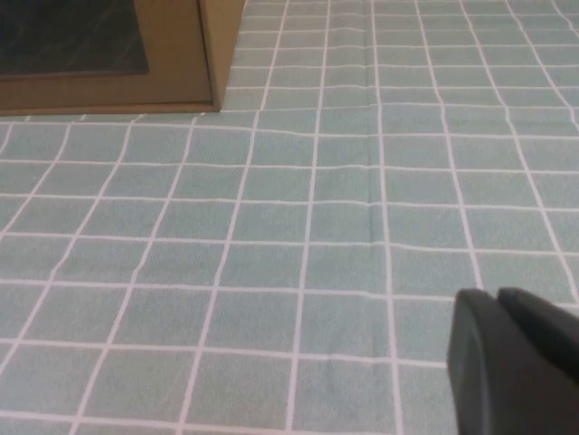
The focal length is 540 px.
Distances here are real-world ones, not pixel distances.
* **line length the spot at pixel (530, 420) to the spot at pixel (426, 75):** 45.6 cm
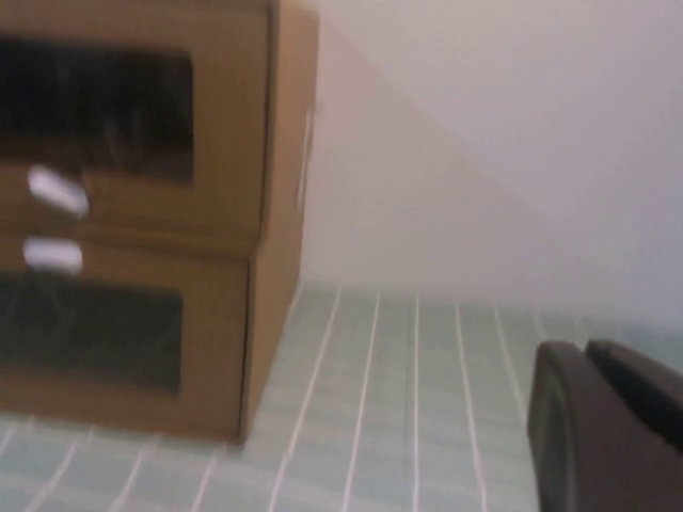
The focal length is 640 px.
* **line length the spot at pixel (490, 111) to the spot at pixel (398, 100):** 9.9 cm
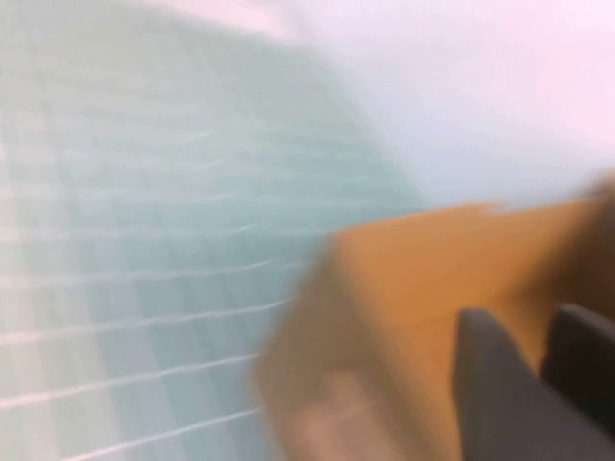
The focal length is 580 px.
* **line length the spot at pixel (504, 435) to the spot at pixel (575, 326):** 4.2 cm
